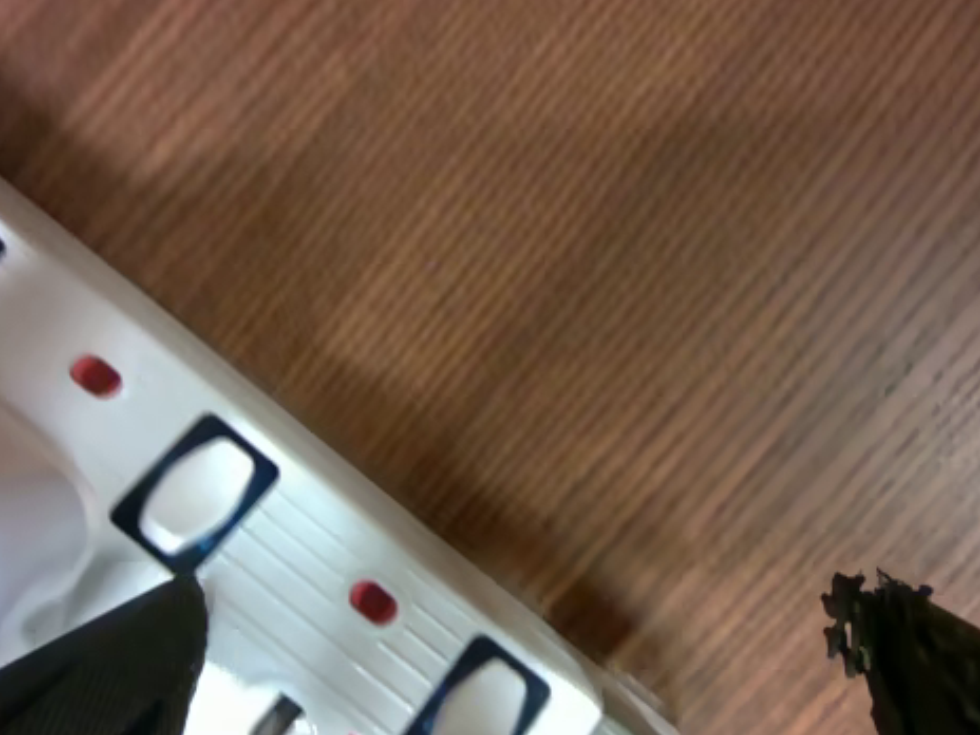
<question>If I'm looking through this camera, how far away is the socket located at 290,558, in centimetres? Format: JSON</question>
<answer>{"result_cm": 10.4}</answer>
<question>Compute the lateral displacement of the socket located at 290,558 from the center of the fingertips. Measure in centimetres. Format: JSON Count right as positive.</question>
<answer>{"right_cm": -3.7}</answer>
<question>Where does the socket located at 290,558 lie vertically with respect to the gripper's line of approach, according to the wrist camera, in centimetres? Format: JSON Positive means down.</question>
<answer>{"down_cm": -0.1}</answer>
